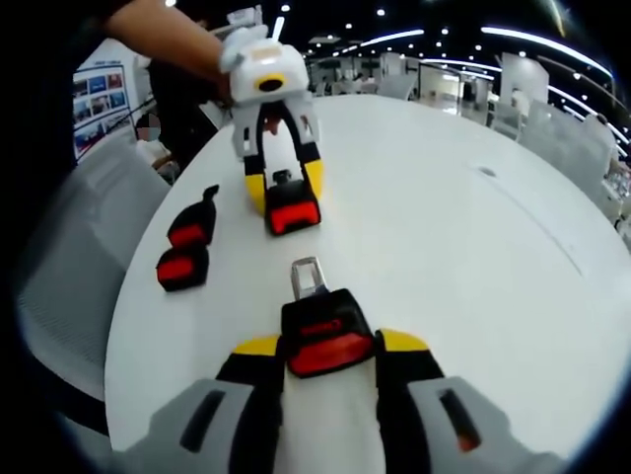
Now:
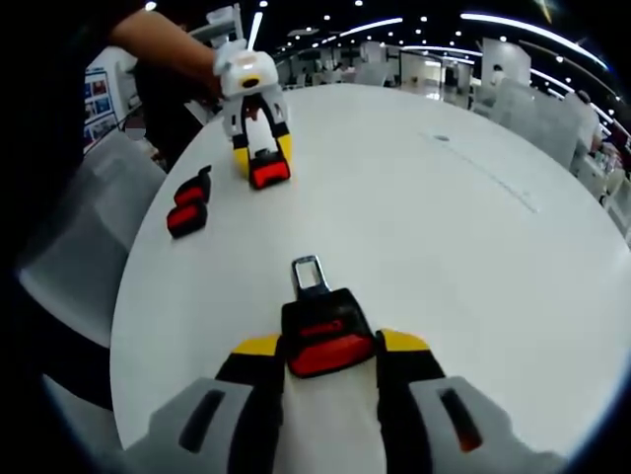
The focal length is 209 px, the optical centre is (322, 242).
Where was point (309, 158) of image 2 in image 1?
[340, 191]
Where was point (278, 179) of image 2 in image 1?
[304, 224]
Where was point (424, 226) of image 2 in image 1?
[484, 308]
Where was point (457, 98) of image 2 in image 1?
[475, 113]
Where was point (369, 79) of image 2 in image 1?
[390, 91]
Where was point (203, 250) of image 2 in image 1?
[204, 320]
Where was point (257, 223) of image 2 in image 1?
[276, 293]
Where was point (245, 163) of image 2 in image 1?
[261, 195]
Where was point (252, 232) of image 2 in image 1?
[269, 307]
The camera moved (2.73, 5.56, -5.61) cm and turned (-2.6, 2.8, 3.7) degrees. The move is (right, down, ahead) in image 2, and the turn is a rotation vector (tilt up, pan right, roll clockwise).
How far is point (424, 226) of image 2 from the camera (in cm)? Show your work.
Match in image 1: (484, 308)
Lens distortion: too large to triangulate
Estimated depth ≈ 19.1 cm
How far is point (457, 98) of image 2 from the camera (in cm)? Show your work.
Match in image 1: (475, 113)
Lens distortion: too large to triangulate
Estimated depth ≈ 344.9 cm
